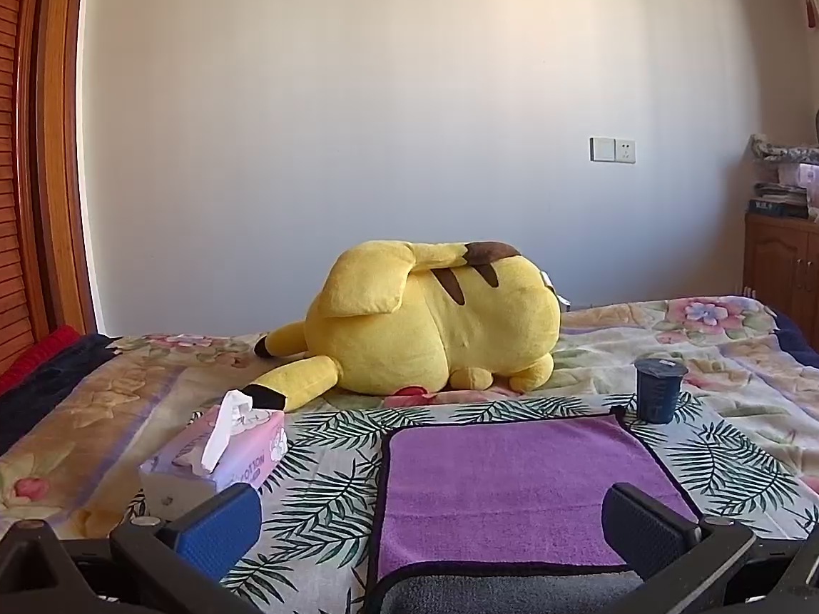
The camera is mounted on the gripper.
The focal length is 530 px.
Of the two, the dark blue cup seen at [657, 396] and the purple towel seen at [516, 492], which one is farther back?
the dark blue cup
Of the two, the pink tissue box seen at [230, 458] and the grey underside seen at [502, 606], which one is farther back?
the pink tissue box
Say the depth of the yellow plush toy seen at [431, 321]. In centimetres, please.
74.5 centimetres
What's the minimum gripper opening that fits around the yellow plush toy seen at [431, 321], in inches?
8.7 inches
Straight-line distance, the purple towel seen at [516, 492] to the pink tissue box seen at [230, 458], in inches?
10.0 inches
